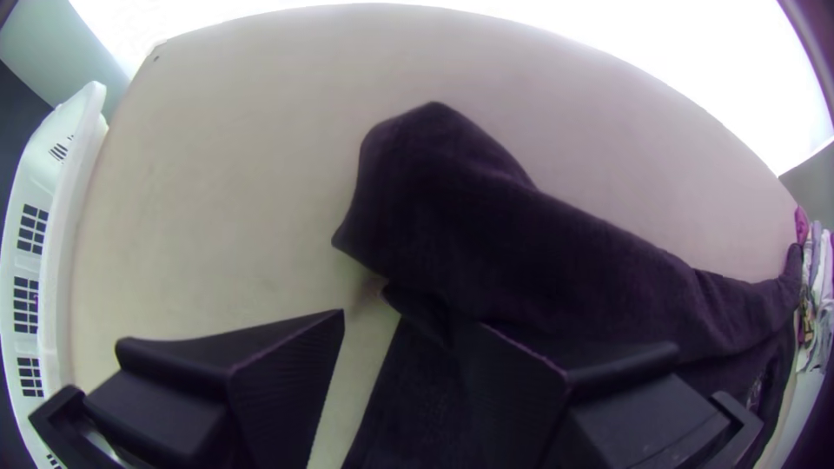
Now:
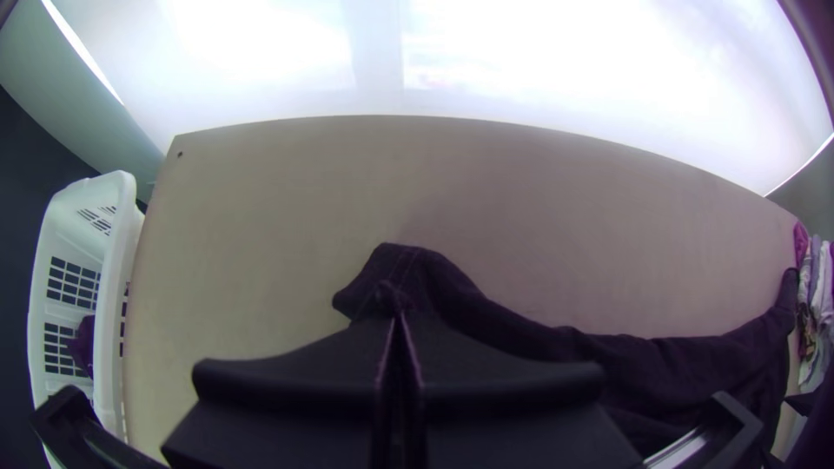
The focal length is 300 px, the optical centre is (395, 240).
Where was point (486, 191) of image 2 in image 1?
[503, 74]
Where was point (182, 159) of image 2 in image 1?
[158, 63]
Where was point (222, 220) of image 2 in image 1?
[190, 107]
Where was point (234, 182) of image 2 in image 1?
[209, 70]
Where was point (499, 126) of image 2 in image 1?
[512, 24]
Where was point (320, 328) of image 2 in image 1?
[290, 216]
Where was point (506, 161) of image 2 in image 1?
[523, 52]
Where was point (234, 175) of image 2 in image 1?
[210, 63]
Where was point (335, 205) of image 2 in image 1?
[323, 77]
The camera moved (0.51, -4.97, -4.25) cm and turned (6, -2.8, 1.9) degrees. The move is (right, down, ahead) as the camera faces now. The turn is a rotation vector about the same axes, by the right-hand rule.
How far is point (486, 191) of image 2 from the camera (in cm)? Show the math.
Match in image 1: (503, 74)
Lens distortion: too large to triangulate
Depth ≈ 19.7 cm
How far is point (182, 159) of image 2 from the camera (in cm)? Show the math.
Match in image 1: (158, 63)
Lens distortion: too large to triangulate
Depth ≈ 22.5 cm
